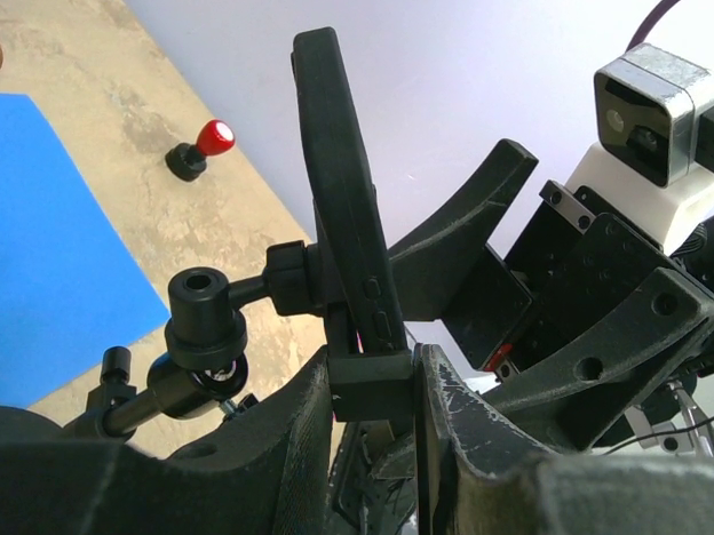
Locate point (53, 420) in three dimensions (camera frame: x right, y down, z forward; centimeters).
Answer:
(-20.5, 10.4, 35.4)

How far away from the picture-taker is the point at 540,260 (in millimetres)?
219

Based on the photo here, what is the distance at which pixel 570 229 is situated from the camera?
20.6cm

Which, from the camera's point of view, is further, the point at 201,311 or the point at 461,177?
the point at 461,177

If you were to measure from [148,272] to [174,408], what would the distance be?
309 mm

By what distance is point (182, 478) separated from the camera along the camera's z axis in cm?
4.4

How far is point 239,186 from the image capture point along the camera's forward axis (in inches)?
26.78

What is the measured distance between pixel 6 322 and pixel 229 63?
1.653 feet

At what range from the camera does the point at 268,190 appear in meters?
0.736

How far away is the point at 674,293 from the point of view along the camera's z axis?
0.150 meters

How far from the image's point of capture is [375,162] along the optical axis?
0.747 m

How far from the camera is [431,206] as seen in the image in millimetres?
756

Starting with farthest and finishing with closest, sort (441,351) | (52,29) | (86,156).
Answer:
1. (52,29)
2. (86,156)
3. (441,351)

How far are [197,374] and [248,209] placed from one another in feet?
1.643

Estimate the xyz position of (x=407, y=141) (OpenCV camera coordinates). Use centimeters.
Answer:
(7.7, -18.6, 72.2)

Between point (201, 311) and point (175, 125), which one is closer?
point (201, 311)

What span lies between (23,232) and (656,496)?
0.456 meters

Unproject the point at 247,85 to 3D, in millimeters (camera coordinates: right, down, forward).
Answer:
(-157, -266, 741)

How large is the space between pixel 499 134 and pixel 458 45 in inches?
5.24

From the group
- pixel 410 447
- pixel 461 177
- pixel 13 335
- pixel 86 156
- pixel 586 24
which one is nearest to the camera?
pixel 410 447

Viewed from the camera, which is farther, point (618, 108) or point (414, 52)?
point (414, 52)

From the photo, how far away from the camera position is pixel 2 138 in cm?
41.6

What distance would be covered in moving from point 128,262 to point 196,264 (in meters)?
0.083
